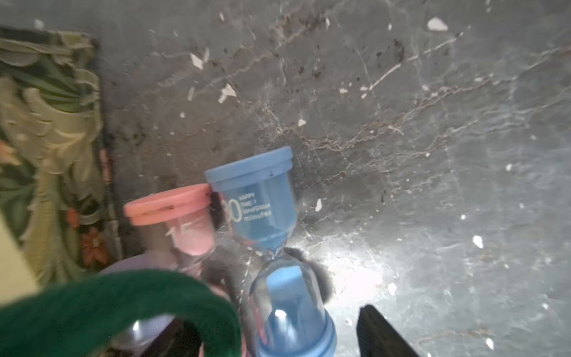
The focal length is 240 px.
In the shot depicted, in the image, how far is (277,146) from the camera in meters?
0.137

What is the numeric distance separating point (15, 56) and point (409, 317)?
0.254 m

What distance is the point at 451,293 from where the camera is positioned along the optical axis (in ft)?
0.437

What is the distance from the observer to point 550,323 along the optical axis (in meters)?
0.127

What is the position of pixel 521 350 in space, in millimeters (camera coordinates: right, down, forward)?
(130, 88, 131)

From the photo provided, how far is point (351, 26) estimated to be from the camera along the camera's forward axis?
122mm

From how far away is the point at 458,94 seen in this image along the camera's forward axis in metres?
0.119

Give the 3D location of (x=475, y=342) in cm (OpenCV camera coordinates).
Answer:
(10.7, 8.6, 13.5)

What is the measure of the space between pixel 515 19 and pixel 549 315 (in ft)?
0.461

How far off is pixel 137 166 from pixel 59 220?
48mm

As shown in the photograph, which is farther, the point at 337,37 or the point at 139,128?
the point at 139,128

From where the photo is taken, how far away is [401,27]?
119mm

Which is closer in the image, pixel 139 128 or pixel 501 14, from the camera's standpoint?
pixel 501 14

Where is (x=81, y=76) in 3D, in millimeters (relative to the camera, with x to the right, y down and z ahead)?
(-127, -59, 148)

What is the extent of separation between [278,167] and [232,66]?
0.219 feet

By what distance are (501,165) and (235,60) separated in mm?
149

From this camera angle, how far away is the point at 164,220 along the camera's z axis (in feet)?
0.375

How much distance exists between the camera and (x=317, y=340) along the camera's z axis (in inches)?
4.61

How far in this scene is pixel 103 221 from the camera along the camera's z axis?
0.529ft

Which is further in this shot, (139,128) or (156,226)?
(139,128)

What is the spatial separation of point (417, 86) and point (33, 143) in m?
0.203
